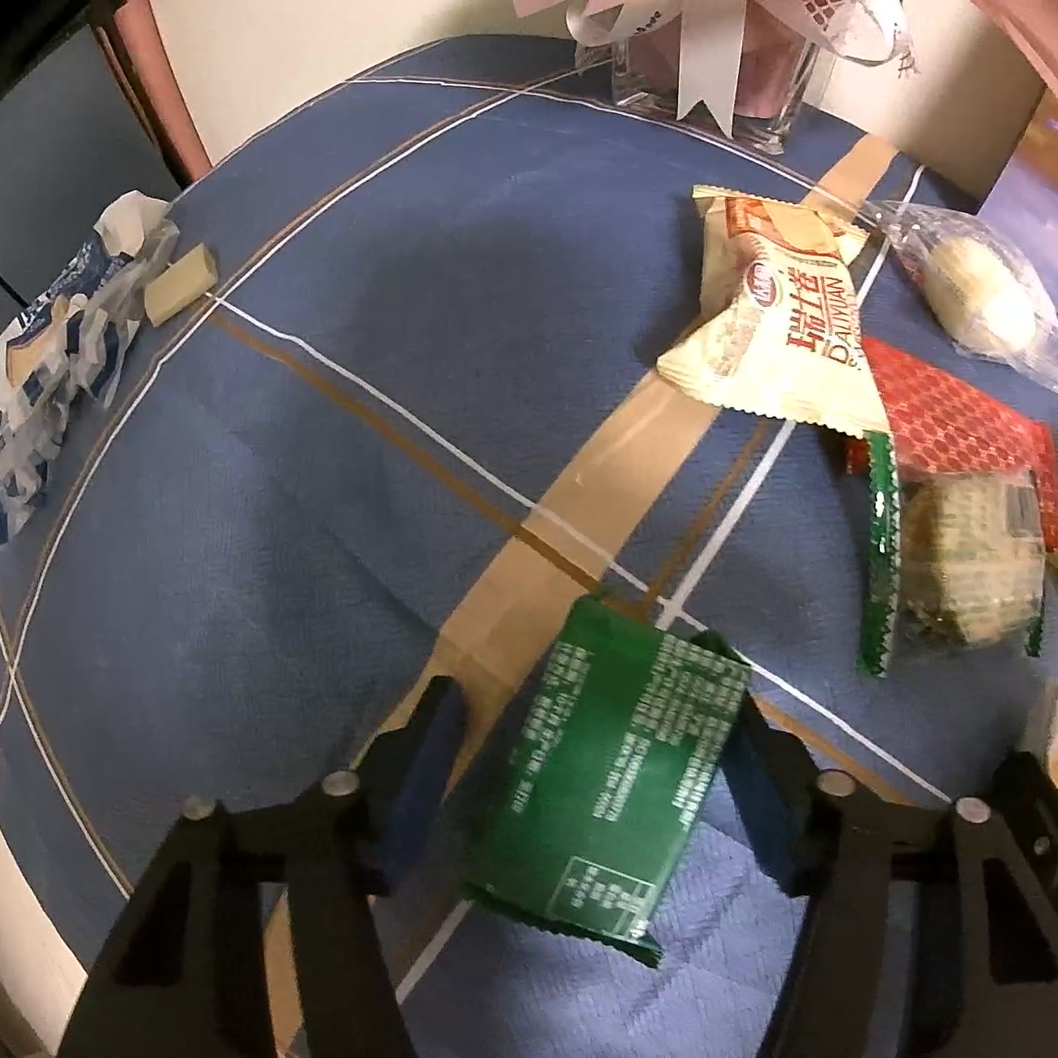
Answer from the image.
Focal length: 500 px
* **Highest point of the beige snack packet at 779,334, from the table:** 3.6 centimeters
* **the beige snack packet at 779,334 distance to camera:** 11.4 centimeters
